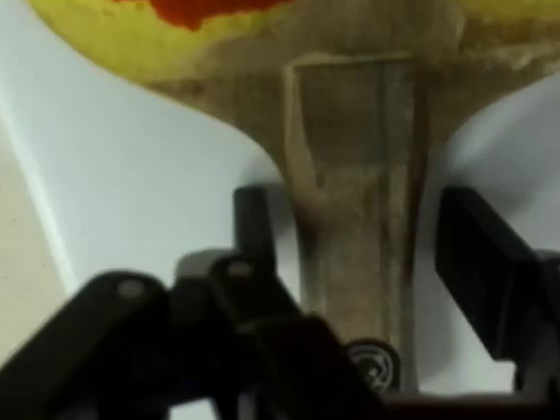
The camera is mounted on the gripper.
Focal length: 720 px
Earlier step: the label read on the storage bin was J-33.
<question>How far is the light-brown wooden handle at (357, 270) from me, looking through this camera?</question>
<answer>about 0.152 m</answer>
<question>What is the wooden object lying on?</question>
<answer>It is lying on a white surface.</answer>
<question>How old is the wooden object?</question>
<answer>The photo can't show how old it is.</answer>
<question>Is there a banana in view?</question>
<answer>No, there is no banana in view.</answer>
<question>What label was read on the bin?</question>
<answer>J-33</answer>
